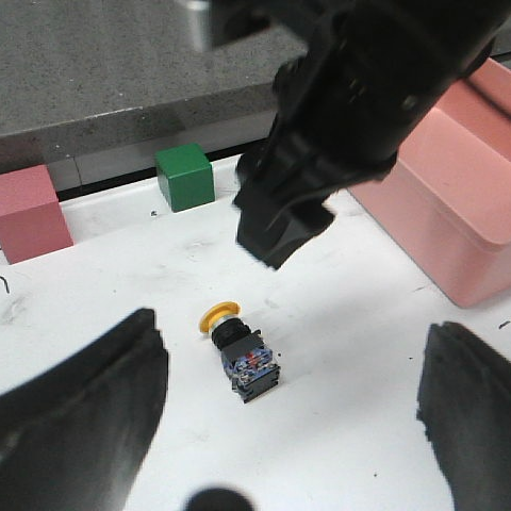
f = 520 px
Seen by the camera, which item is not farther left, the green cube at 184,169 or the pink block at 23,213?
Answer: The green cube
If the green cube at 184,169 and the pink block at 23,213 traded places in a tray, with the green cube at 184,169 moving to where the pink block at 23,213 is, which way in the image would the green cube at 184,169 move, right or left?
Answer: Left
